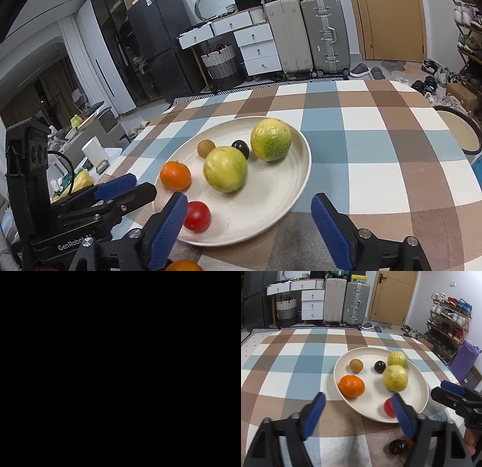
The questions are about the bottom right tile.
Between the spot at (385,395) and the orange at (352,386), the more distant from the lens is the spot at (385,395).
Between the spot at (433,324) and the white plate at (420,377), the lens is nearest to the white plate at (420,377).
From the lens, the yellow-green fruit at (395,378) is about 20.3 cm away.
In this image, the depth of the brown fruit at (356,365) is roughly 23.3 cm.
